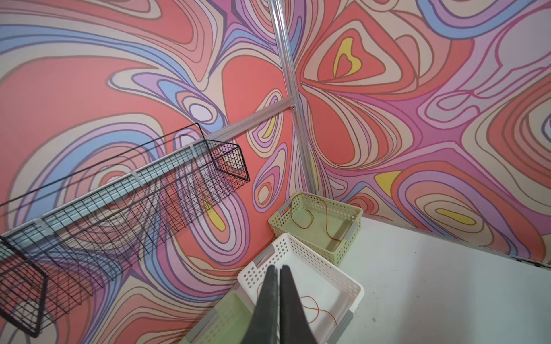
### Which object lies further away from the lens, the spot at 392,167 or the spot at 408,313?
The spot at 392,167.

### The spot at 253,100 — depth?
Around 0.663 m.

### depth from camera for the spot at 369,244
Around 0.642 m.

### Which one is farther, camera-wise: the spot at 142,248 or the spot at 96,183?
The spot at 142,248.

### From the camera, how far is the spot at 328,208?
Around 0.784 m.

